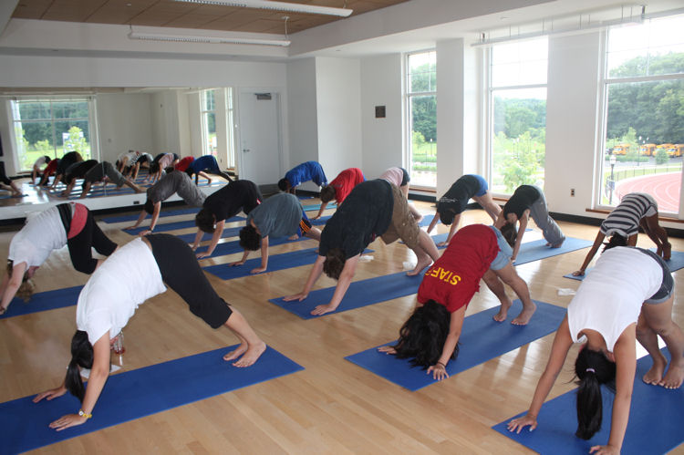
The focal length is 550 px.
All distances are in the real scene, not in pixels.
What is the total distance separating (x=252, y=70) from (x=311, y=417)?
334 inches

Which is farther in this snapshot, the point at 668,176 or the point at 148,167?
the point at 148,167

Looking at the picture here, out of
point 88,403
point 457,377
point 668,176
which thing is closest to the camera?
point 88,403

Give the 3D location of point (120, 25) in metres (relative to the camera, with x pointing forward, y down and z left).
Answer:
(7.88, -2.90, 3.17)

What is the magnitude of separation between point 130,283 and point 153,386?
79 centimetres

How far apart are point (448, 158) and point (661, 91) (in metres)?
3.00

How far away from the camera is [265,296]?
4.60m

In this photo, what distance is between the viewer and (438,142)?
865 centimetres

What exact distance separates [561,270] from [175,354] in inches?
138

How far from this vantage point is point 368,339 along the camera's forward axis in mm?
3607

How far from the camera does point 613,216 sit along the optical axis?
4.56m

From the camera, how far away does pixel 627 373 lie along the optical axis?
6.52ft

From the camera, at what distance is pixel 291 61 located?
10.3 metres

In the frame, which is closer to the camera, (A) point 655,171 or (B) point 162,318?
(B) point 162,318

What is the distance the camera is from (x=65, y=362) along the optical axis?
11.2 ft

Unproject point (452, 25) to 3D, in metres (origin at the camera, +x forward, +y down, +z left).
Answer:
(6.91, -2.53, -1.39)

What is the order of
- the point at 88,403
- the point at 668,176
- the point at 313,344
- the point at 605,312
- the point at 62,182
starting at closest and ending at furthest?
the point at 605,312
the point at 88,403
the point at 313,344
the point at 668,176
the point at 62,182

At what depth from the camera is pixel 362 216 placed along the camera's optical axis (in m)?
3.84

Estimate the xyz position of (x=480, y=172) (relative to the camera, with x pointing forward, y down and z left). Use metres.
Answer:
(8.55, -0.85, -2.15)

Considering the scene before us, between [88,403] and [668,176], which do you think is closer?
[88,403]

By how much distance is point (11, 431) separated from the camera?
2.58 m

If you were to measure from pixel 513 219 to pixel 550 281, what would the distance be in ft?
2.34

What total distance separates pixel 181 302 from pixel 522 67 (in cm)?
590
